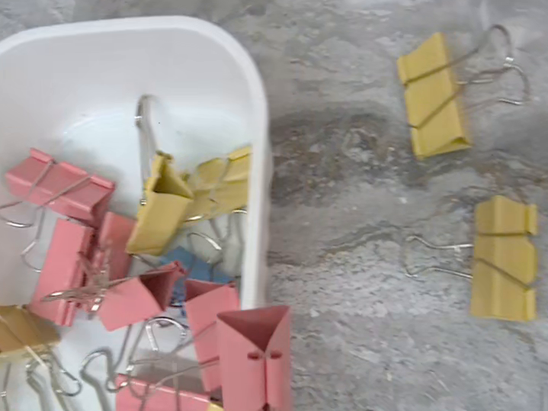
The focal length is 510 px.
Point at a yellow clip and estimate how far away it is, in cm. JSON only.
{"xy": [166, 190], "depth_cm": 25.4}
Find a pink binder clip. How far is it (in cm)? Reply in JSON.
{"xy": [44, 181], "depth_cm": 27.9}
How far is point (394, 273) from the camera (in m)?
0.256
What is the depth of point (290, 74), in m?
0.283
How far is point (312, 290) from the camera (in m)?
0.264
